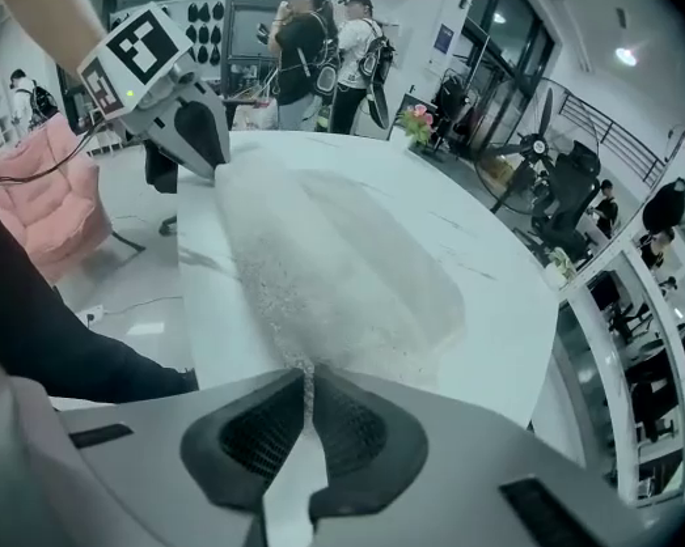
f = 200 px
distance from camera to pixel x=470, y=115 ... 116 inches
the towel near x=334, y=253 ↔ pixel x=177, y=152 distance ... 8 inches
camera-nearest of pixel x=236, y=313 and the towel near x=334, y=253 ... pixel x=236, y=313
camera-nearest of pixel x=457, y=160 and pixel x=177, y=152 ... pixel x=177, y=152
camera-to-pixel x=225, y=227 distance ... 7 inches
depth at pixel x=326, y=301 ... 6 inches
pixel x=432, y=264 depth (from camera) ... 10 inches
